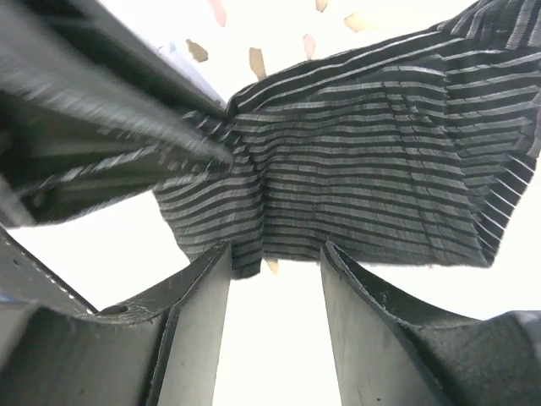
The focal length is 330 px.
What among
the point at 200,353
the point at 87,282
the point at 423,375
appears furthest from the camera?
the point at 87,282

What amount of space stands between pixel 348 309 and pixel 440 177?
0.226 feet

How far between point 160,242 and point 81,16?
13.8cm

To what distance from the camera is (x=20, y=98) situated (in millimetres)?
87

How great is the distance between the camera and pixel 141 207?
0.674 ft

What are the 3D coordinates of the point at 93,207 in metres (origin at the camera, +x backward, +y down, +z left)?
(-0.126, 0.000, 0.070)

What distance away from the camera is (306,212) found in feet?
0.516

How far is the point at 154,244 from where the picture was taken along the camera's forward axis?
0.703 feet

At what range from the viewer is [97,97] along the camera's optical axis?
0.294 feet

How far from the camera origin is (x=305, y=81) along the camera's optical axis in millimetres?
134

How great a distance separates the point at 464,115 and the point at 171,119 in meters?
0.105

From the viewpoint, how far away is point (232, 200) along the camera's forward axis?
0.494 feet

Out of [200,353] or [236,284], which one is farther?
[236,284]

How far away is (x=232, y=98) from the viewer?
6.00 inches

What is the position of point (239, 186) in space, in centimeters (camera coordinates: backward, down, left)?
(-14.9, -1.0, 1.7)

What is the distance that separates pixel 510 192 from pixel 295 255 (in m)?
0.097

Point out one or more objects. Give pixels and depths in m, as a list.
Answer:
- underwear [380,161]: 0.135 m

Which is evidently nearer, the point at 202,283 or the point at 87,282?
the point at 202,283
